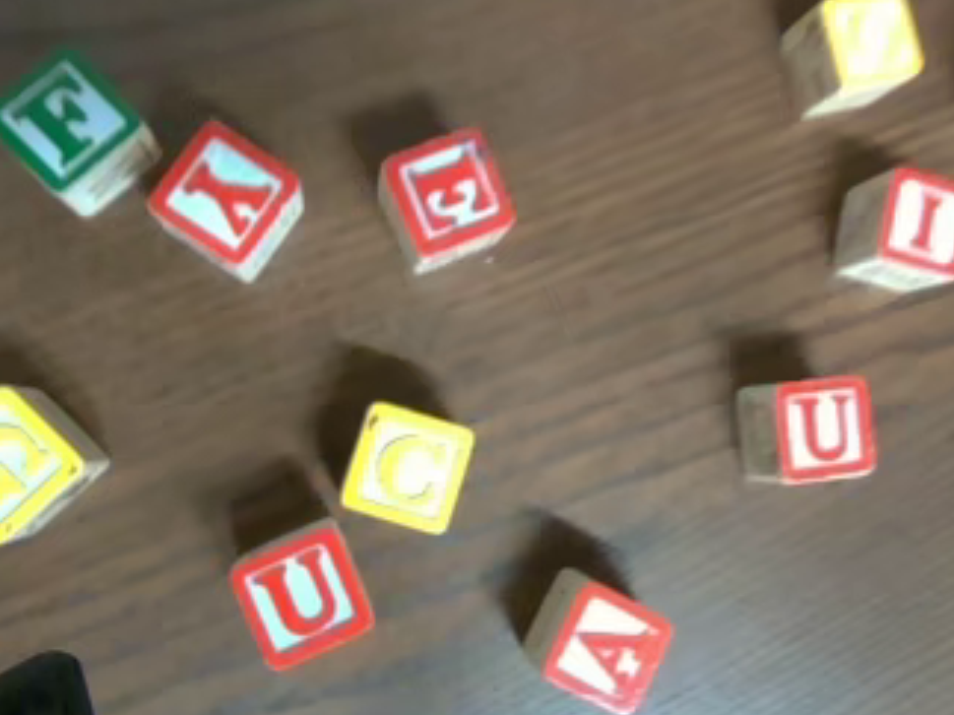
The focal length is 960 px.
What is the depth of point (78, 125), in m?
0.25
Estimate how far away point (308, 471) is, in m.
0.29
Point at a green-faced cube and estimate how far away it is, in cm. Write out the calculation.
Position in the image: (63, 119)
Edge pixels: (34, 173), (116, 92)
Size in the image = √((116 - 34)² + (173 - 92)²) = 115 px
Physical size ≈ 3.0 cm
Depth = focal length × physical size / size in the image = 960 × 3.0 / 115 = 25.0 cm
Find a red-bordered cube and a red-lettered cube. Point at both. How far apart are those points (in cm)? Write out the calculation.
Red-bordered cube: at (228, 196), depth ≈ 25.9 cm
Red-lettered cube: at (444, 193), depth ≈ 27.2 cm
Gap across the image ≈ 5.7 cm
Depth gap = 27.2 - 25.9 = 1.3 cm
Distance = √(gap across the image² + depth gap²) = √(5.7² + 1.3²) = 5.8 cm
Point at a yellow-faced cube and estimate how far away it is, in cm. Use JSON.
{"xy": [13, 459], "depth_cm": 24.3}
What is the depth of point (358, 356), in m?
0.29
